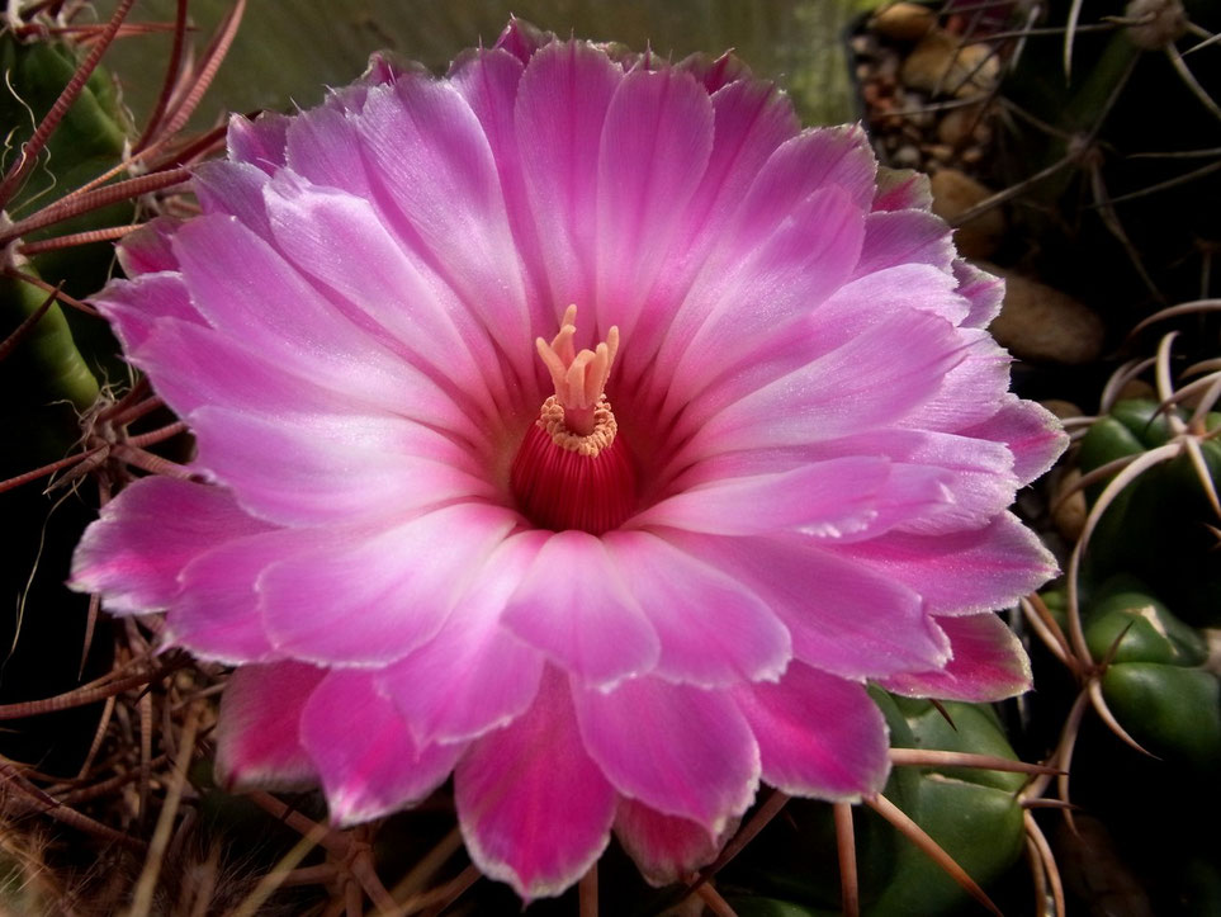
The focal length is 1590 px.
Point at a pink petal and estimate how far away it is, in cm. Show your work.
Pixel: (713, 202)
Endpoints: (626, 377), (771, 85)
Size in the image = √((771 - 626)² + (377 - 85)²) = 326 px
Physical size ≈ 2.4 cm
Distance from the camera = focal length × physical size / size in the image = 1590 × 2.4 / 326 = 11.7 cm
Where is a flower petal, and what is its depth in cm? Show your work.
Pixel: (331, 466)
Endpoints: (199, 450), (493, 486)
Size in the image = √((493 - 199)² + (486 - 450)²) = 296 px
Physical size ≈ 1.9 cm
Distance from the camera = focal length × physical size / size in the image = 1590 × 1.9 / 296 = 10.2 cm
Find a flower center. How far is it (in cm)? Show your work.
Pixel: (576, 443)
Endpoints: (573, 526), (576, 308)
Size in the image = √((576 - 573)² + (526 - 308)²) = 218 px
Physical size ≈ 1.7 cm
Distance from the camera = focal length × physical size / size in the image = 1590 × 1.7 / 218 = 12.4 cm
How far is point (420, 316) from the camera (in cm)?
11.6
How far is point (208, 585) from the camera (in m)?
0.094
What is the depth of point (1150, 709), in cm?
12.5
